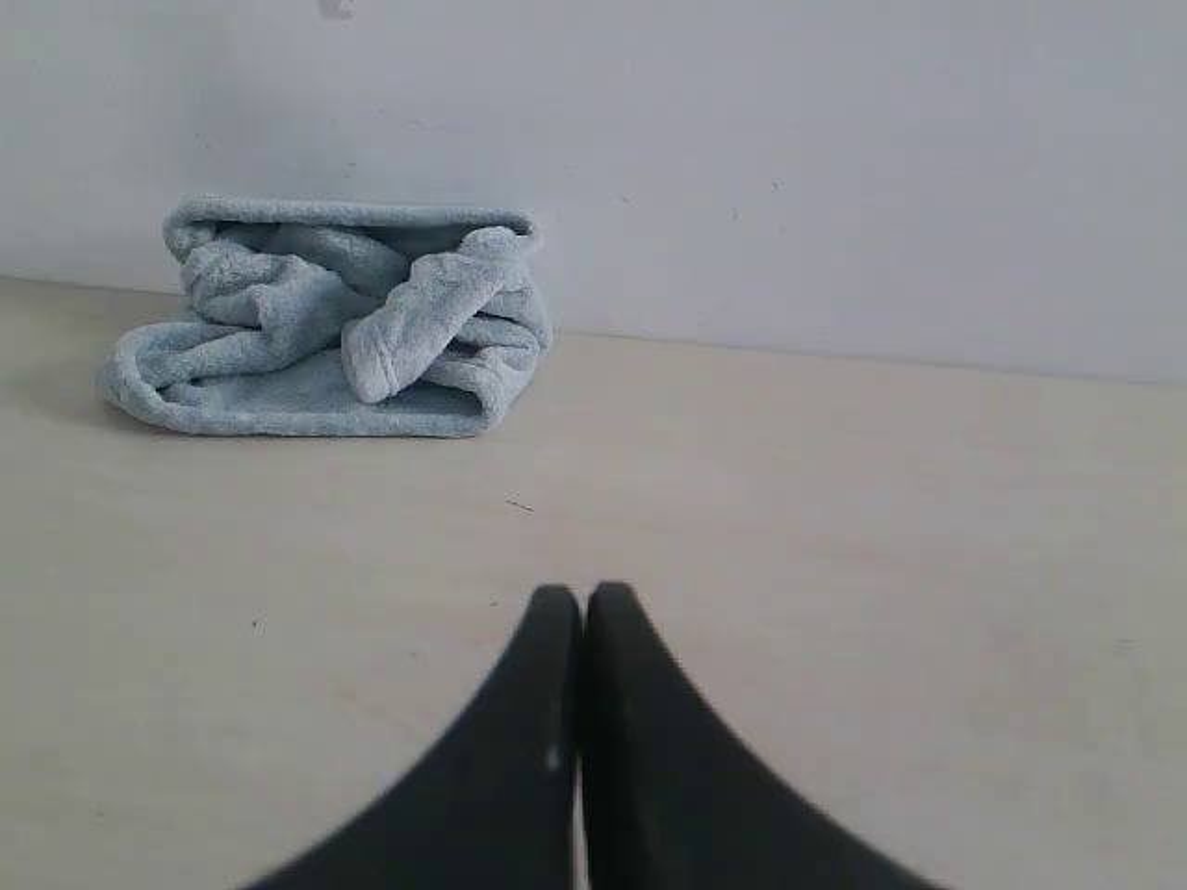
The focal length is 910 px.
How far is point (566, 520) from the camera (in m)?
0.469
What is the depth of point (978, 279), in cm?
62.2
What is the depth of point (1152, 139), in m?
0.557
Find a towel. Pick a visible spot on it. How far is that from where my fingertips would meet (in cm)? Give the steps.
Where the fingertips would meet: at (586, 650), depth ~ 12.0 cm
Towel: at (390, 353), depth ~ 54.9 cm
Ahead = object depth - fingertip depth = 54.9 - 12.0 = 42.9 cm
Right of the fingertips ~ -12.0 cm
Down from the fingertips ~ -6.5 cm
Total distance = sqrt(ahead**2 + right**2 + down**2) = sqrt(42.9**2 + (-12.0)**2 + (-6.5)**2) = 45.0 cm
